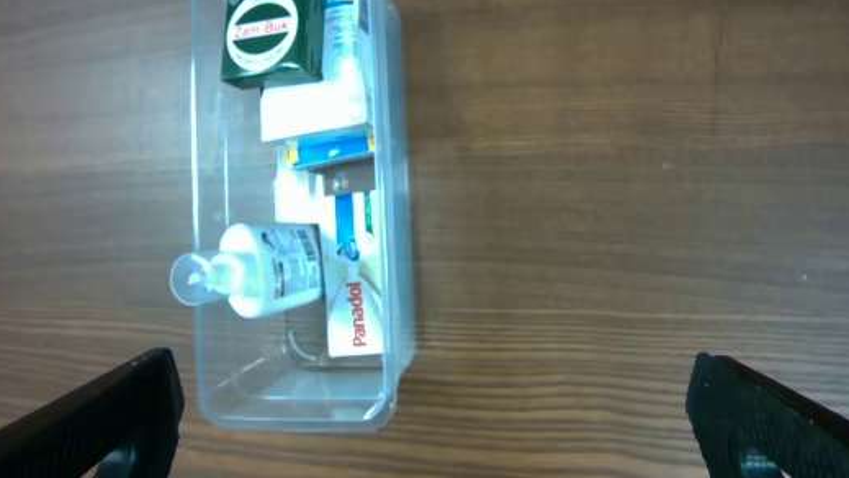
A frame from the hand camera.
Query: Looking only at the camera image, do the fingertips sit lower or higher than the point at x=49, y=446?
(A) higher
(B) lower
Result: A
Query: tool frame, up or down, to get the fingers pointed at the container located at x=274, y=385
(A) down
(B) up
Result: A
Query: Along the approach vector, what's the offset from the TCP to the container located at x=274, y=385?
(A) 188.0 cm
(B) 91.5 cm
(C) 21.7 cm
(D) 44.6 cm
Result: C
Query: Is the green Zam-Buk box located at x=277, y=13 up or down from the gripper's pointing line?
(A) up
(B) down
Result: A
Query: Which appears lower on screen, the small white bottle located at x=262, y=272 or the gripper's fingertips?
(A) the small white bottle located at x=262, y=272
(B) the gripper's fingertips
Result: B
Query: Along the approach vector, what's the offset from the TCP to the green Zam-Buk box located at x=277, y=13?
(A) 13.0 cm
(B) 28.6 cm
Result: B
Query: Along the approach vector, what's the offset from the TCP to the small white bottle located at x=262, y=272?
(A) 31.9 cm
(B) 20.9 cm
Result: B
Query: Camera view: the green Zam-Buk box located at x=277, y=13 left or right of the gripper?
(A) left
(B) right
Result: A
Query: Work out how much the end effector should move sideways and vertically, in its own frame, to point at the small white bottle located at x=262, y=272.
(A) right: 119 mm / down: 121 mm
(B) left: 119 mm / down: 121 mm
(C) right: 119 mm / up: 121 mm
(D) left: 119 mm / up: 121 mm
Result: B
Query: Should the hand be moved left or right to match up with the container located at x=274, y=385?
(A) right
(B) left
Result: B
